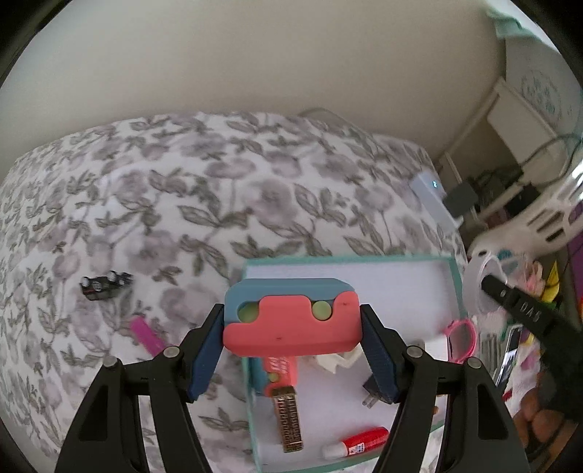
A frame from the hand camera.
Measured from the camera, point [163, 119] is 32.7 cm away.
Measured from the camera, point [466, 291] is 15.4 cm away.
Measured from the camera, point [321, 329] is 10.0 cm away.
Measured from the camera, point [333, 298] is 10.9 cm away.
